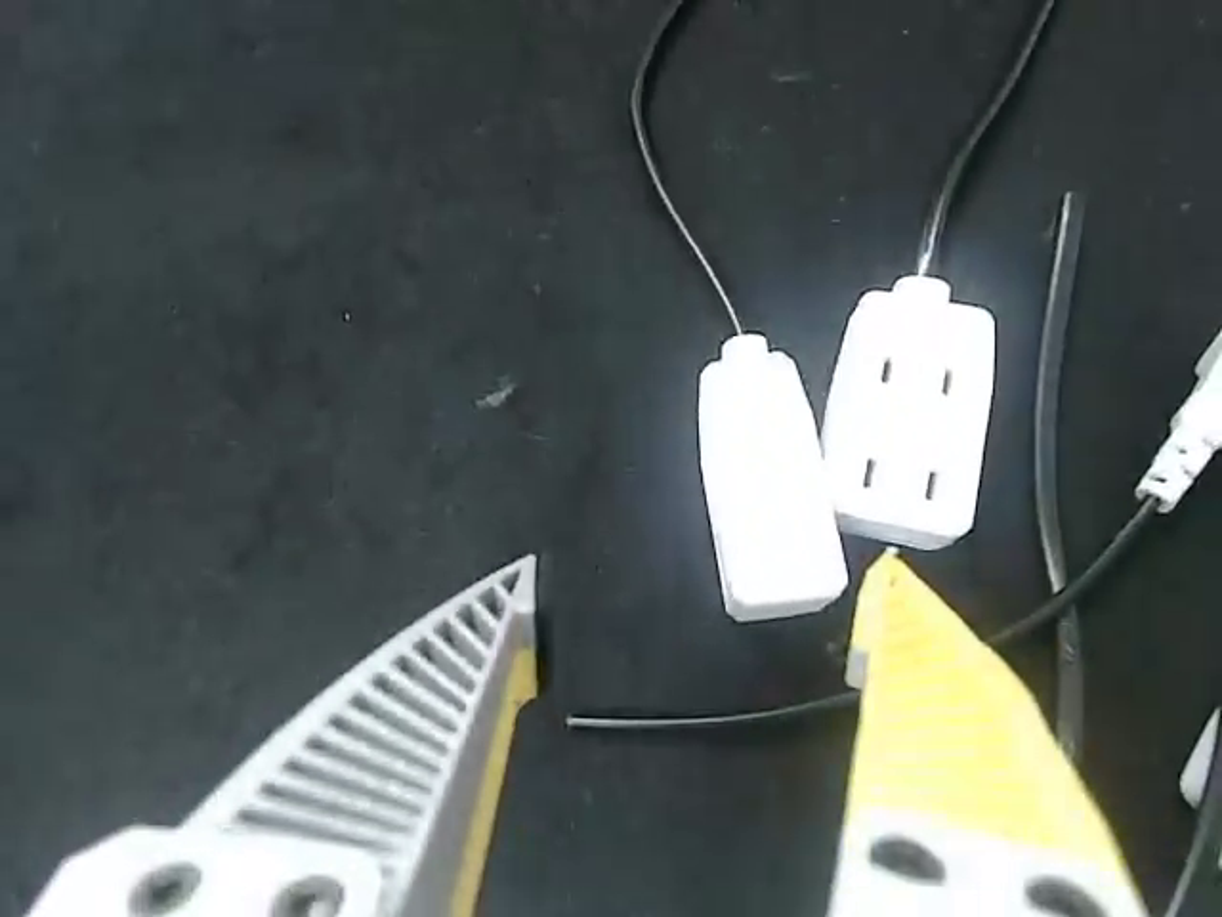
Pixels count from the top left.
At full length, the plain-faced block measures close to 5.4 cm.
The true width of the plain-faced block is 2.2 cm.
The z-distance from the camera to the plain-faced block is 15.5 cm.
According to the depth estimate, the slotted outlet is 16.3 cm from the camera.
